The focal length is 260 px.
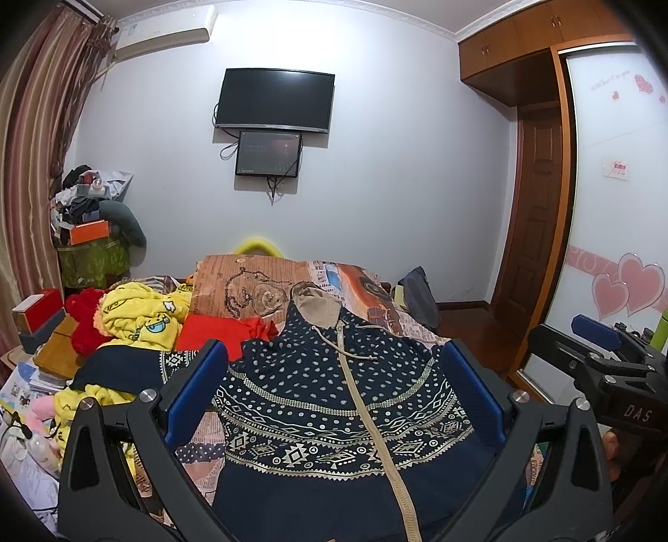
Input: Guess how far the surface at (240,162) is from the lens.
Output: 135.3 cm
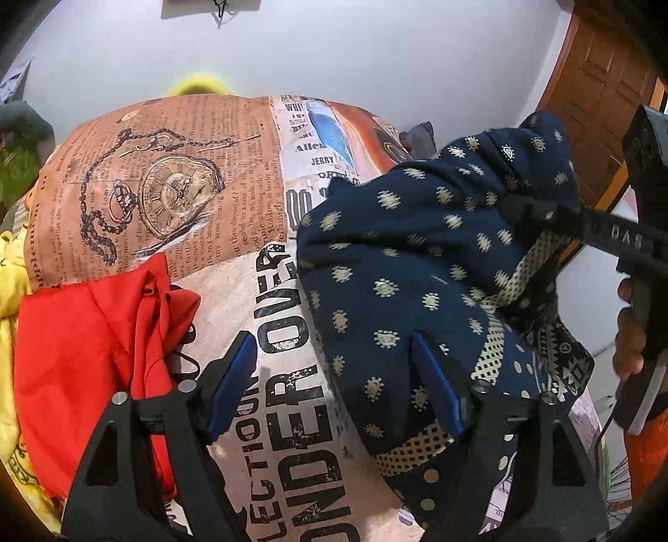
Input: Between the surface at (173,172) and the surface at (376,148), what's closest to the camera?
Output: The surface at (173,172)
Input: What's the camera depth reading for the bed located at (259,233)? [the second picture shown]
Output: 25.5 cm
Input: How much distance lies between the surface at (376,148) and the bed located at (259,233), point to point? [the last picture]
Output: 28.2 cm
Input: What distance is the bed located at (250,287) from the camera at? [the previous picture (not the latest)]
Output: 80.8 cm
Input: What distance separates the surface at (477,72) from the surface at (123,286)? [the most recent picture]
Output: 176.2 cm
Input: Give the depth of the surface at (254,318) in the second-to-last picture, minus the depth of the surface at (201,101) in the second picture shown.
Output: 33.5 cm
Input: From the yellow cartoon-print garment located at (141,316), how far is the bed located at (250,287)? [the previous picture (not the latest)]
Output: 37.2 cm
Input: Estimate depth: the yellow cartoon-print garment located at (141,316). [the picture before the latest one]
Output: 51.3 cm
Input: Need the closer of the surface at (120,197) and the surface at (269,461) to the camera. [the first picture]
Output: The surface at (269,461)
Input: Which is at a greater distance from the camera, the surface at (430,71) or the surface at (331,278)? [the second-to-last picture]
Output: The surface at (430,71)
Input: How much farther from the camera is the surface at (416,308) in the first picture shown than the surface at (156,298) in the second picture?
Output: 151.1 cm
